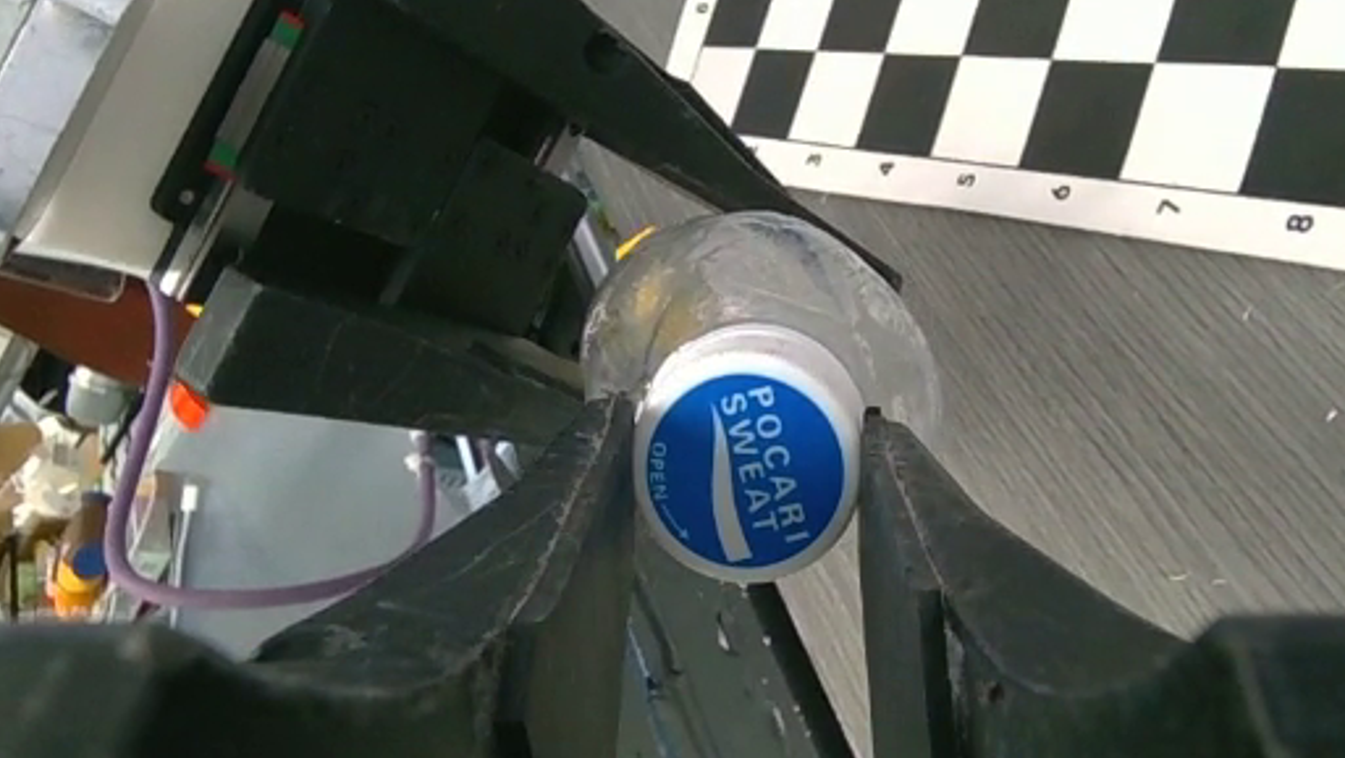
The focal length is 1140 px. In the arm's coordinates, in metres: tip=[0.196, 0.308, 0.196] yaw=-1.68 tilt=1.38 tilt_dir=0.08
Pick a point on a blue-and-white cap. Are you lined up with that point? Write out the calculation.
Blue-and-white cap: pixel (753, 405)
Where the gripper would land if lowered straight down: (748, 432)
Error right in the image ≈ 0.010 m
Error up in the image ≈ -0.001 m
Image right, in the arm's axes = (cos(yaw), sin(yaw)) = (cos(-1.68), sin(-1.68)) = (-0.109, -0.994)
Image up, in the arm's axes = (-sin(yaw), cos(yaw)) = (0.994, -0.109)
Move = error right * image right + error up * image up = 0.010 * (-0.109, -0.994) + (-0.001) * (0.994, -0.109) = (-0.002, -0.010) m
Target = tip + move = (0.196, 0.308) + (-0.002, -0.010) = (0.194, 0.298) m
Distance to move = sqrt((-0.002)^2 + (-0.010)^2) = 0.010 m
Lined up (within 0.02 m)? 0.010 < 0.02, so yes
